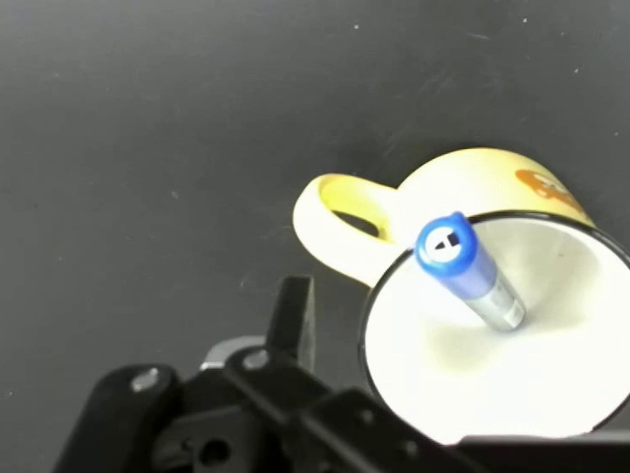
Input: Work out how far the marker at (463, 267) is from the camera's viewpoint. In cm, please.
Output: 16.3 cm
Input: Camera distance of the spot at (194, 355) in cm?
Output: 32.6 cm
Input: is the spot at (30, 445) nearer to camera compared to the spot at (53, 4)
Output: No
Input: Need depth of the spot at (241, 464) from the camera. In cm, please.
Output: 11.8 cm
